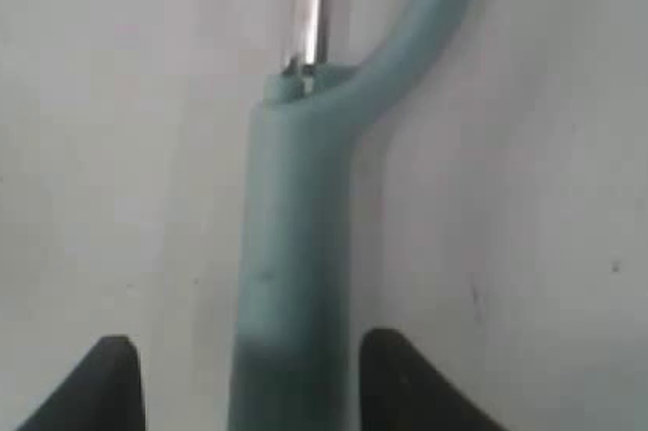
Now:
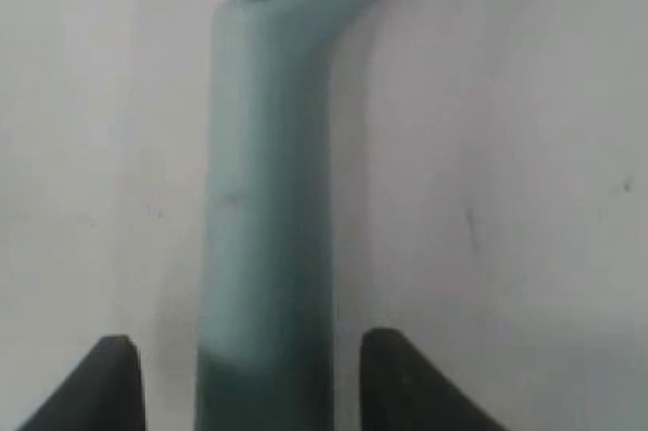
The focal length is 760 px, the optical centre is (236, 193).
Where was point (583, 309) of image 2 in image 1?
[574, 379]
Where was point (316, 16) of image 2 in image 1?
[341, 116]
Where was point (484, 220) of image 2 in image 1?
[486, 295]
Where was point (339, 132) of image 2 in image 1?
[358, 213]
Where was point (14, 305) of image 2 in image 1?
[62, 356]
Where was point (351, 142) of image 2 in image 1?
[369, 222]
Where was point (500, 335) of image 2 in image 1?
[499, 400]
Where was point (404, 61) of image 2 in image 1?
[417, 153]
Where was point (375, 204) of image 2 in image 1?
[388, 278]
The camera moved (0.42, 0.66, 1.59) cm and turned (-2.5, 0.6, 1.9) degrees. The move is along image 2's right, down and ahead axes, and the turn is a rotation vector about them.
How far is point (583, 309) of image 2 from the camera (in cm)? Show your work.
Match in image 1: (574, 379)
Lens distortion: small
Without the rotation = (574, 379) rotated by (2.5, -0.6, -1.9) degrees = (567, 332)
Shift in y = 332 - 309 = 23 px
Pixels from centre = 332 - 193 = 139 px
Depth = (focal length * move down - pixels from centre * move ahead) / shift = (760 * 0.66 - 139 * 1.59) / 23 = (501.6 - 221.01) / 23 = 280.59 / 23 = 12.2 cm
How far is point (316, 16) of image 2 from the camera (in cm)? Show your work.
Match in image 1: (341, 116)
Lens distortion: small
Without the rotation = (341, 116) rotated by (2.5, -0.6, -1.9) degrees = (330, 79)
Shift in y = 79 - 16 = 63 px
Pixels from centre = 79 - 193 = -114 px
Depth = (focal length * move down - pixels from centre * move ahead) / shift = (760 * 0.66 - (-114) * 1.59) / 63 = (501.6 - (-181.26)) / 63 = 682.86 / 63 = 10.8 cm
